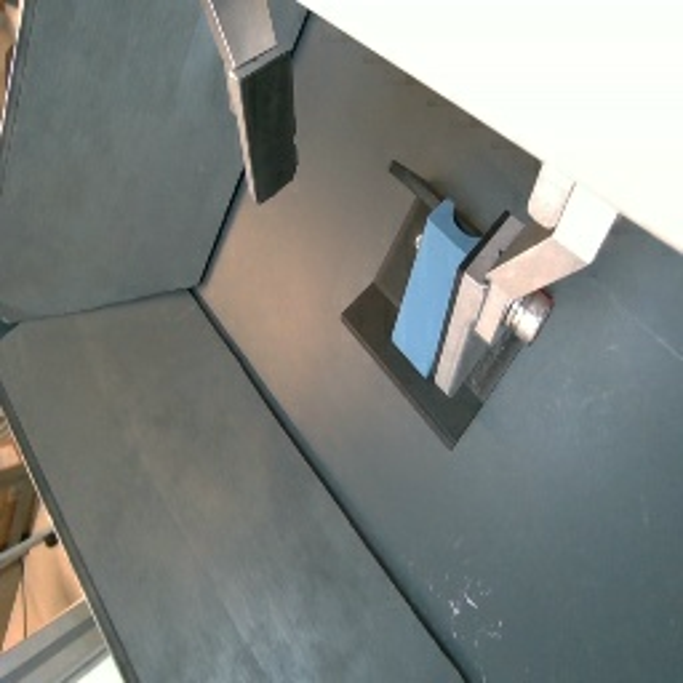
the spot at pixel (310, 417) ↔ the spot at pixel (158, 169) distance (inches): 10
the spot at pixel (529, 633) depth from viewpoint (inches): 13
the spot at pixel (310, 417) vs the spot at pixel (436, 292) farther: spot at pixel (310, 417)
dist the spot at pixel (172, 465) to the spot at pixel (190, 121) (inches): 10
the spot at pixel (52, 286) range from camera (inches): 18
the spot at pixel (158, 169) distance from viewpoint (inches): 17
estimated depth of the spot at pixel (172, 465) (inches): 16
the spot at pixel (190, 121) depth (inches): 16
